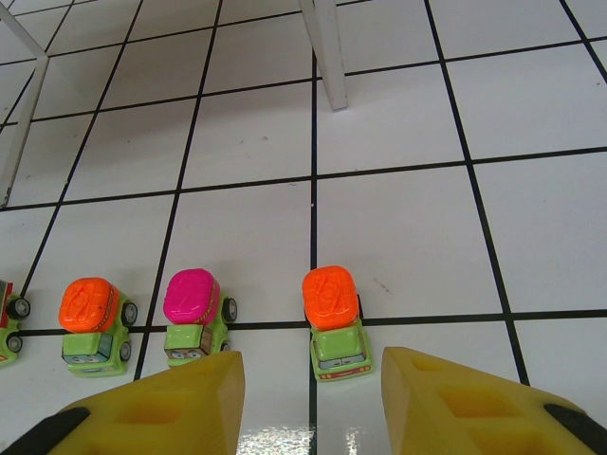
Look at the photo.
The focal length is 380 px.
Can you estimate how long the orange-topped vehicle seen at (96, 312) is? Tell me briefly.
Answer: 5 cm.
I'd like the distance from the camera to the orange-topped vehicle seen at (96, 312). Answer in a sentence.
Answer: Its depth is about 20 cm.
